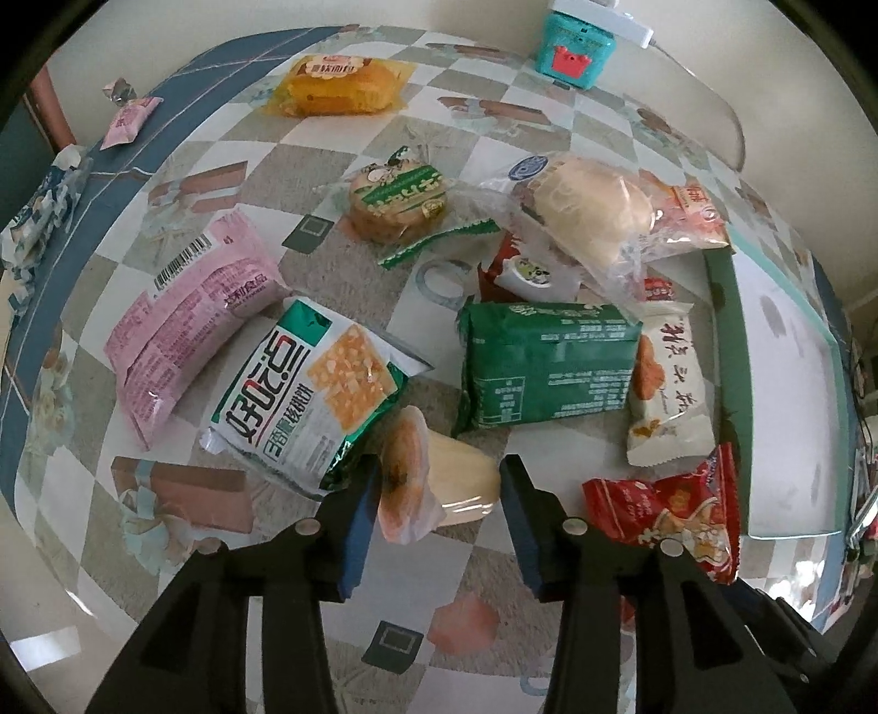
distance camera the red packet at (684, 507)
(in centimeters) 11.0 cm
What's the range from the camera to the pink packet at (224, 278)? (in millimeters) 112 mm
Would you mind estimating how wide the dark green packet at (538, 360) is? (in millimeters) 45 mm
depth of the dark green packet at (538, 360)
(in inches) 4.5 in
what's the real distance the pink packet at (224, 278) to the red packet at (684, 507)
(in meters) 0.216 m
